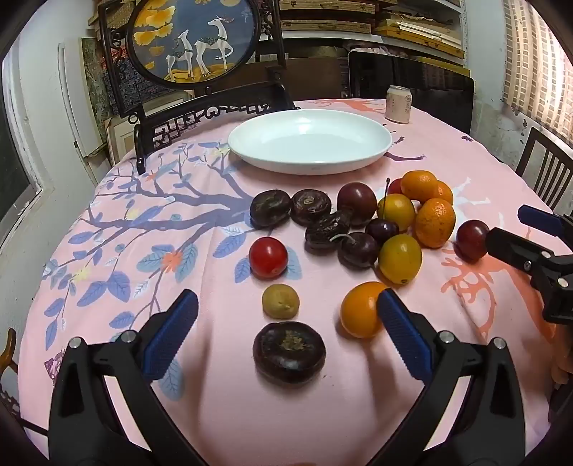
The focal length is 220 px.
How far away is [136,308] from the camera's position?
0.498 feet

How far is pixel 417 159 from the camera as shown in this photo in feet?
0.969

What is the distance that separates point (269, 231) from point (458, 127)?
1.850 meters

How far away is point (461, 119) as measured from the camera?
1130mm

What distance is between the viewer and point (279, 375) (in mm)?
96

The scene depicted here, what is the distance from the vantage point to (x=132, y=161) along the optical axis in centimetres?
40.7

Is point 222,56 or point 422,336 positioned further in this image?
point 222,56

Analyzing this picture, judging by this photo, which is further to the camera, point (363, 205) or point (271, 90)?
point (271, 90)

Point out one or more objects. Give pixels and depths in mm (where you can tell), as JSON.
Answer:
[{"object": "empty white plate", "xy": [308, 140], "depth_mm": 354}, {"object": "dark red plum", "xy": [472, 239], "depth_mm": 146}, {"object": "pale drink can", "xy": [398, 105], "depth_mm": 411}, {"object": "red cherry tomato", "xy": [268, 257], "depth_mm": 160}, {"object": "small yellow-green fruit", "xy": [280, 300], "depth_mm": 136}, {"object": "dark water chestnut", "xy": [289, 351]}]

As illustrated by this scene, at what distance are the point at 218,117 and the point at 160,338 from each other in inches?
21.23

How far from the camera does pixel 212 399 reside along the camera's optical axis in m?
0.102

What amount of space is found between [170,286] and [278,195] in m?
0.131

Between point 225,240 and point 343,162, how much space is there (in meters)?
0.148

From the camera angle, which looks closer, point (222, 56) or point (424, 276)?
point (424, 276)

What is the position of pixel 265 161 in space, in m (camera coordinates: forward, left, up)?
(0.241, 0.024, 0.074)

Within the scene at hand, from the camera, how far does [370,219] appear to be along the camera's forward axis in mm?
194

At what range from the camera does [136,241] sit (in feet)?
0.703

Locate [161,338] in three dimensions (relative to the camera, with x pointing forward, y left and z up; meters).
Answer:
(0.069, 0.049, -0.044)
